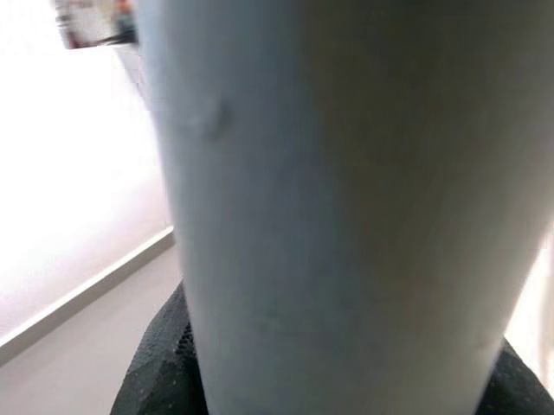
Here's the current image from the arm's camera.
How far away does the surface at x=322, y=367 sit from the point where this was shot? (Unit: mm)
57 millimetres.
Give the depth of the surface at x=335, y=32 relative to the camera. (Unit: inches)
1.5 inches.
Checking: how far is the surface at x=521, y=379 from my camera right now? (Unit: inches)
2.5 inches.
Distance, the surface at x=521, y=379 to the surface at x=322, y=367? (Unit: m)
0.038 metres.
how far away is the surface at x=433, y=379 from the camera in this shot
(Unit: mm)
59 millimetres.
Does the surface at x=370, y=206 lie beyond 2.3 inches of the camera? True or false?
False.
